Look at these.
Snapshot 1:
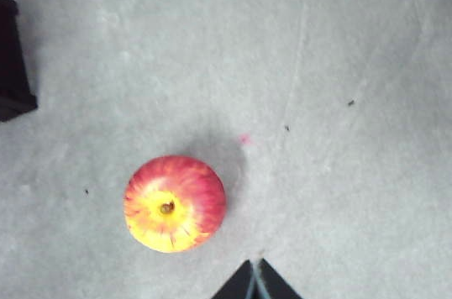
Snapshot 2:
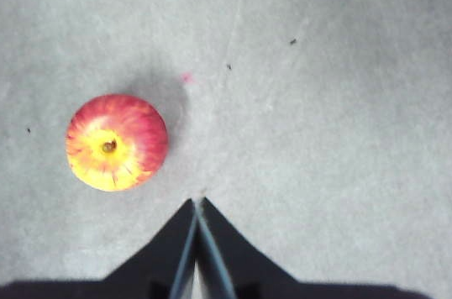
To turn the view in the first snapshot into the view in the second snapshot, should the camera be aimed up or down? down
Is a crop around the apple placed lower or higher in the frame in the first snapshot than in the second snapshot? lower
